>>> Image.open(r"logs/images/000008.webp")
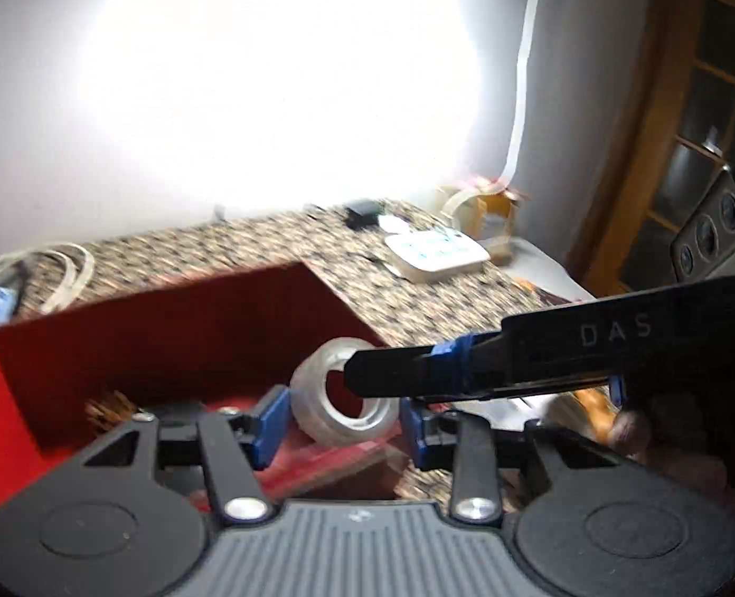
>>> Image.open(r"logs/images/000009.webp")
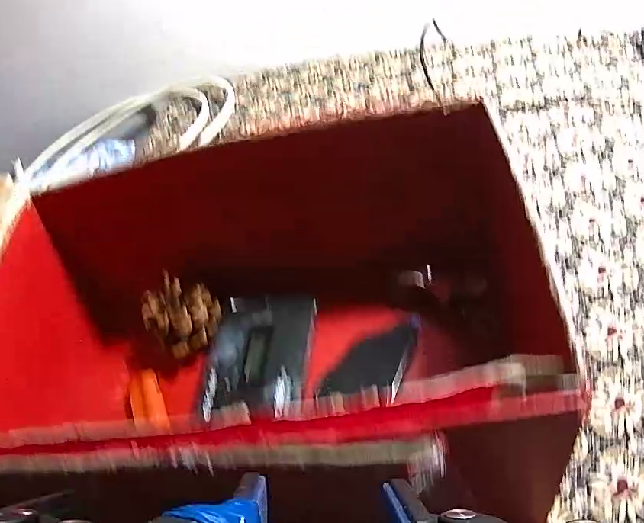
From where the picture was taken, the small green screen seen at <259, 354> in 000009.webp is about 32.8 cm away.
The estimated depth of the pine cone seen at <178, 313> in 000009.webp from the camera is 34.7 cm.
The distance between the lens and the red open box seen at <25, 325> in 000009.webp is 31.5 cm.
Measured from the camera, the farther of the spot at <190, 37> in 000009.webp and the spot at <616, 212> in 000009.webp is the spot at <190, 37> in 000009.webp.
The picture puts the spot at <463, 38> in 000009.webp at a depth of 61.1 cm.
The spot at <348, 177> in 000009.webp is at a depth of 32.6 cm.
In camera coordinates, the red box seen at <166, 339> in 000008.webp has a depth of 29.7 cm.
